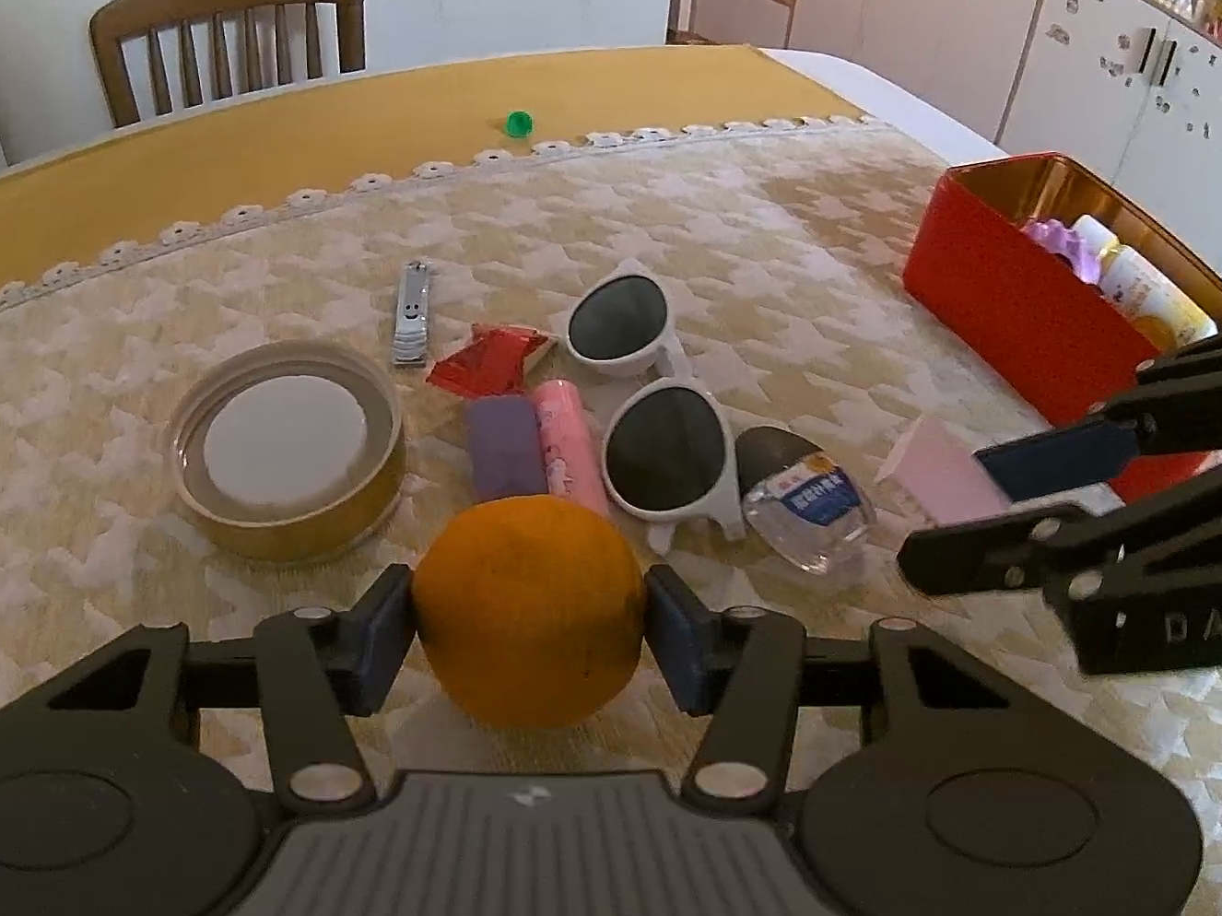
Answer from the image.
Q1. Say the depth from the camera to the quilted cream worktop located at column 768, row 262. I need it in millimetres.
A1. 308 millimetres.

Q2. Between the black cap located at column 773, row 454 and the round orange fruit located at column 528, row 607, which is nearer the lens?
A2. The round orange fruit.

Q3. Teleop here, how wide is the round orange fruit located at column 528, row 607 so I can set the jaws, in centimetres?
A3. 4.6 centimetres.

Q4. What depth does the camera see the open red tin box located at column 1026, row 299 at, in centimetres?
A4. 23.9 centimetres.

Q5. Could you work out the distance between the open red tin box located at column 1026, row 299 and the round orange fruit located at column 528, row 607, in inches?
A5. 10.2 inches.

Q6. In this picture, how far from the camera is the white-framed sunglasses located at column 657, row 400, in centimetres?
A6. 21.9 centimetres.

